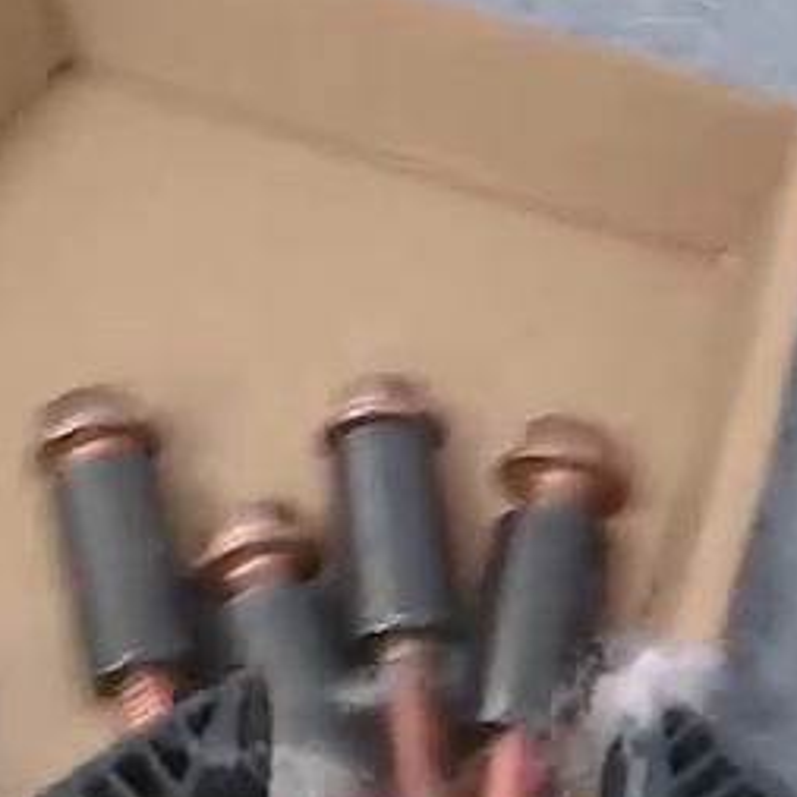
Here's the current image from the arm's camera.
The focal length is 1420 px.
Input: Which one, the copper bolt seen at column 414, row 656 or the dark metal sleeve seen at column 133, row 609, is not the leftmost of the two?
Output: the copper bolt
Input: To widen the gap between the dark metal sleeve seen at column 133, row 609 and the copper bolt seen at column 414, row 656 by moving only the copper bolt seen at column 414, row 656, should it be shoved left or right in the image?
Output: right
